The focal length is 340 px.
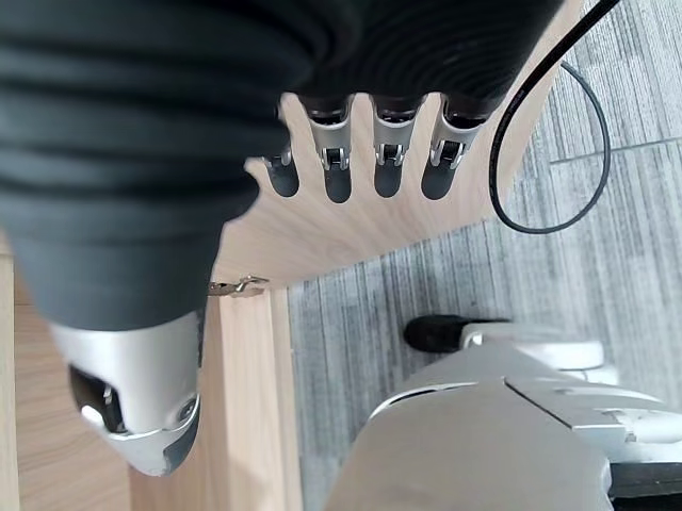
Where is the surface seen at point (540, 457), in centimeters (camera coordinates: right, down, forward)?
(10.7, 9.1, 16.4)

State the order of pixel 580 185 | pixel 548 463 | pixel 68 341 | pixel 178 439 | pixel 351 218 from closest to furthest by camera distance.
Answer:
1. pixel 68 341
2. pixel 178 439
3. pixel 548 463
4. pixel 351 218
5. pixel 580 185

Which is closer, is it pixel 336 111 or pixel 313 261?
pixel 336 111

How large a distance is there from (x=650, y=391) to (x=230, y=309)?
0.697 meters

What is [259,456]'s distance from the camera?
24.49 inches

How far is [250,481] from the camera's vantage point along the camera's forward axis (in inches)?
24.51

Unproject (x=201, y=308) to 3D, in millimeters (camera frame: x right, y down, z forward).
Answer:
(-29, 8, 80)

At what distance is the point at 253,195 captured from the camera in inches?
2.70

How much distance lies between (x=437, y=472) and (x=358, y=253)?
1.408 feet

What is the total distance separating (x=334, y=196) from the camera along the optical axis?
0.179m

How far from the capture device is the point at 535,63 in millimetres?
210

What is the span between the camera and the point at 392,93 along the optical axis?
0.259 feet

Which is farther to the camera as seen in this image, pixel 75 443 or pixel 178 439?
pixel 75 443

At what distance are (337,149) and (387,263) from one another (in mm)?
499

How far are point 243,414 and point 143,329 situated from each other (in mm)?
633

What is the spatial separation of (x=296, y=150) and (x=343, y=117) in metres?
0.113

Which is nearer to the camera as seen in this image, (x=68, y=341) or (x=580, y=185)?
(x=68, y=341)

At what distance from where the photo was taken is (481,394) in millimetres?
238

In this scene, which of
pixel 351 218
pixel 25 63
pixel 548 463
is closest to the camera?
pixel 25 63

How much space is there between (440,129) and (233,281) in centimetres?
43.8

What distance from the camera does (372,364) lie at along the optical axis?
629 mm

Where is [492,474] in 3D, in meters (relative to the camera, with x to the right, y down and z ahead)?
(0.079, 0.093, 0.155)

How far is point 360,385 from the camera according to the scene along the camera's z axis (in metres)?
0.633
